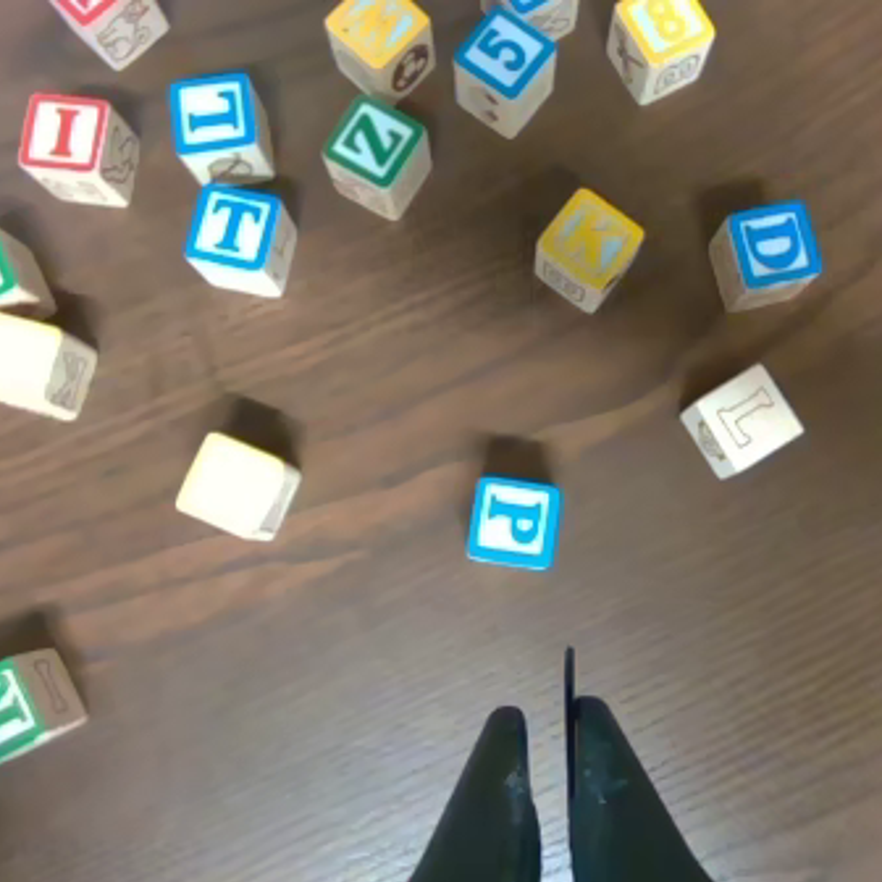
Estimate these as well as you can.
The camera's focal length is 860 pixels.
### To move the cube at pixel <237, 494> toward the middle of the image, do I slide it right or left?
right

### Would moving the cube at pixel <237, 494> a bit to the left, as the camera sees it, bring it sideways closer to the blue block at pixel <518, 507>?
no

